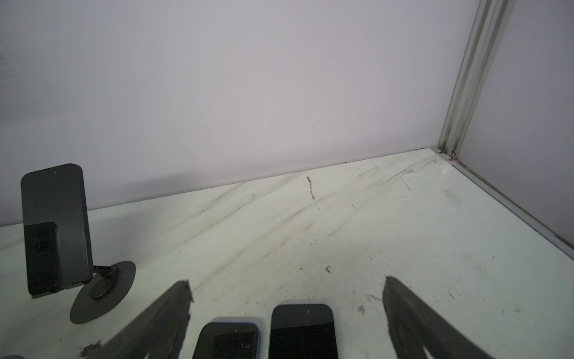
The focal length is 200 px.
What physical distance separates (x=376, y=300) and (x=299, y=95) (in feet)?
1.101

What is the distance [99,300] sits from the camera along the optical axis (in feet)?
0.953

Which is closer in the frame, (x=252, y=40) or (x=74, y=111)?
(x=252, y=40)

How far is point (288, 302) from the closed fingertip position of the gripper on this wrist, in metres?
0.185

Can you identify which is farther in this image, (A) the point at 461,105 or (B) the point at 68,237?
(A) the point at 461,105

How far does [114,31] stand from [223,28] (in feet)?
0.573

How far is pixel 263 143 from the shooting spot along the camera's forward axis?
0.448m

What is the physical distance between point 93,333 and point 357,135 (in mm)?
528

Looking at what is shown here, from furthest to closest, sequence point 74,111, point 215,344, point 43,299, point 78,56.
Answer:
point 74,111 → point 78,56 → point 43,299 → point 215,344

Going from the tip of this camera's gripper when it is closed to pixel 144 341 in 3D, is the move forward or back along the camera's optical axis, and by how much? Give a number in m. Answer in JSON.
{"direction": "back", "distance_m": 0.028}

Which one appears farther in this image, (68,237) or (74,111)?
(74,111)

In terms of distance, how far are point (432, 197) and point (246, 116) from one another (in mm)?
366

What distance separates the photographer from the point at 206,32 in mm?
335

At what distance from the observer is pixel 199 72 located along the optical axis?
0.366 metres

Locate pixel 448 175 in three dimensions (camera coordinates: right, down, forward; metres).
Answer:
(0.305, 0.003, 0.372)

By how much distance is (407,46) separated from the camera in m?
0.365

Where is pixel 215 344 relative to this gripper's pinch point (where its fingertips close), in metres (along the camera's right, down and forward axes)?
(-0.074, 0.124, 0.125)

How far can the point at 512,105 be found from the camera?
338mm

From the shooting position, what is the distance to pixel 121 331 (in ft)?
0.215

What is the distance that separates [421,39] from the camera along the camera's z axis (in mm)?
361

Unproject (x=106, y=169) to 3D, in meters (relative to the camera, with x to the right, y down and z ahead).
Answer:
(-0.403, -0.008, 0.458)

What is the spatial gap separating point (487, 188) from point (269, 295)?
0.433 m

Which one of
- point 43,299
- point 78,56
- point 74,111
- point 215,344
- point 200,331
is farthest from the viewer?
point 74,111

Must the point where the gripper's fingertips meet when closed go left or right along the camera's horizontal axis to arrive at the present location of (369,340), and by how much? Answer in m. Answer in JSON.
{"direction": "right", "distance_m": 0.090}

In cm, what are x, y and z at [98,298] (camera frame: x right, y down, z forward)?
(-26.8, 17.0, 29.2)

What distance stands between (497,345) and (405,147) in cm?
36.4

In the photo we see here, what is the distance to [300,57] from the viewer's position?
0.363 metres
